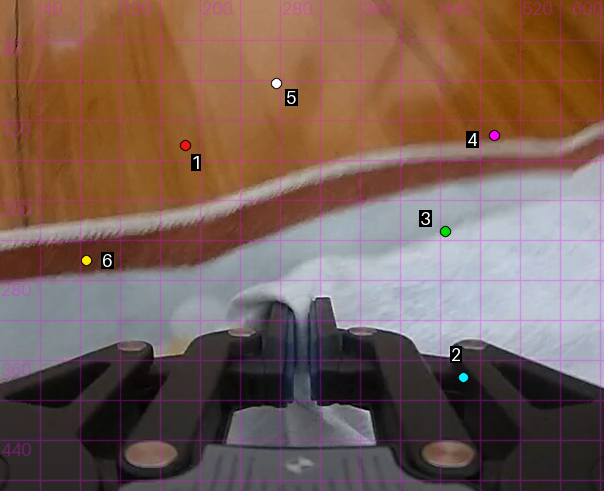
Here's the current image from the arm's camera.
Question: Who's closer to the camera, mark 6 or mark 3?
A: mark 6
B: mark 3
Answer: A

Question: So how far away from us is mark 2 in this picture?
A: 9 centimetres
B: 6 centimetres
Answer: A

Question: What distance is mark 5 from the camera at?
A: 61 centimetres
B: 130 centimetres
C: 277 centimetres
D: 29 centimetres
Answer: D

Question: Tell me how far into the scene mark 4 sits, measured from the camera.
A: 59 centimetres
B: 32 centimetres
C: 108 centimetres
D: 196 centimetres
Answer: B

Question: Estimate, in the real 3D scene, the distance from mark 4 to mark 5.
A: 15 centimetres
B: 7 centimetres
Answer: A

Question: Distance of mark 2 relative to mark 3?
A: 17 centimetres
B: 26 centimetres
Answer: A

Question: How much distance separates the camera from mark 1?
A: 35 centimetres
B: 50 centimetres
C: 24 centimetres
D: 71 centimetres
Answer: C

